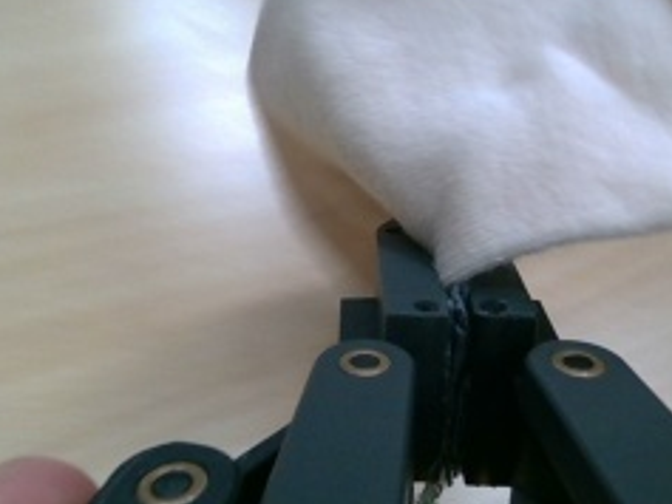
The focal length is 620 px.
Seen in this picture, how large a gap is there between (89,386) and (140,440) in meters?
0.02

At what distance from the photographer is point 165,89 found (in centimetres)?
27.7

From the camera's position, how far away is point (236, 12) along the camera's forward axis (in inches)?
13.01

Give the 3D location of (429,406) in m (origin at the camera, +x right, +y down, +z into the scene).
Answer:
(0.013, 0.021, 0.084)

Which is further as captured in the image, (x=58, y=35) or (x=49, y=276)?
(x=58, y=35)

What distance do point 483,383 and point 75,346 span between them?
0.14 meters

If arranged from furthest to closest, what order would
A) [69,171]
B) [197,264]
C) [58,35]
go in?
1. [58,35]
2. [69,171]
3. [197,264]

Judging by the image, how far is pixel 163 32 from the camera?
31.1 cm

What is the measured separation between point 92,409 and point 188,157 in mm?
111

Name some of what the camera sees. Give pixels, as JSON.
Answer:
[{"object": "sock", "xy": [650, 75]}]

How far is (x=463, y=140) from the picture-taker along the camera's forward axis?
114 mm

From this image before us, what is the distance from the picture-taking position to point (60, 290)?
0.646 feet

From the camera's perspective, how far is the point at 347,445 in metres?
0.06

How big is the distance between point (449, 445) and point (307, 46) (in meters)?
0.09

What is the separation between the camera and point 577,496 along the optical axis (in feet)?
0.19

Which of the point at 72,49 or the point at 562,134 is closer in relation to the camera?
the point at 562,134

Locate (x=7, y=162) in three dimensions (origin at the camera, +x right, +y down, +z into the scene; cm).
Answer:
(-12.4, -3.4, 23.8)

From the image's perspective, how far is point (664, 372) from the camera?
0.605 feet
